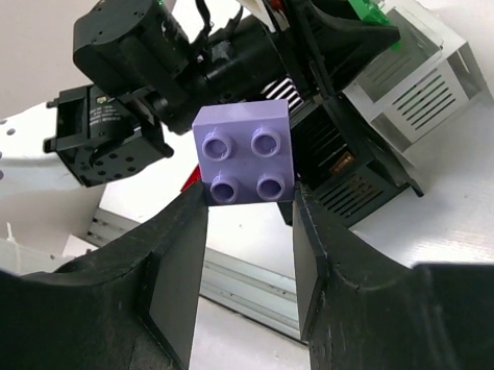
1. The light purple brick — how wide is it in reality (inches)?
Around 1.2 in
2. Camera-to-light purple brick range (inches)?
Around 5.3 in
